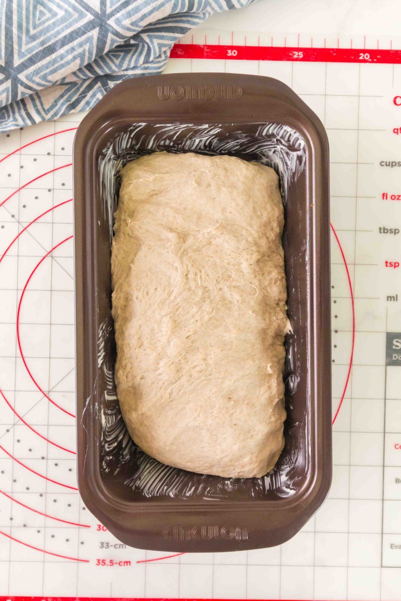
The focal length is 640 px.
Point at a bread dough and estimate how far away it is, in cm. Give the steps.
Position in the image: (200, 310)
Opposite edges: (190, 154), (212, 472)
Size in pixels = sqrt((212 - 190)^2 + (472 - 154)^2) = 319 px
True size: about 21.9 cm
Distance = focal length * true size / size in pixels = 640 * 21.9 / 319 = 43.9 cm
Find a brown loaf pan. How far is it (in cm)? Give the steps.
Position in the image: (308, 369)
Opposite edges: (203, 73), (203, 549)
Size in pixels = 549 - 73 = 476 px
True size: about 31.2 cm
Distance = focal length * true size / size in pixels = 640 * 31.2 / 476 = 41.9 cm
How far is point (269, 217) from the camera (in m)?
0.443
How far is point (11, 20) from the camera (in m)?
0.465
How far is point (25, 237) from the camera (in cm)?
50.8
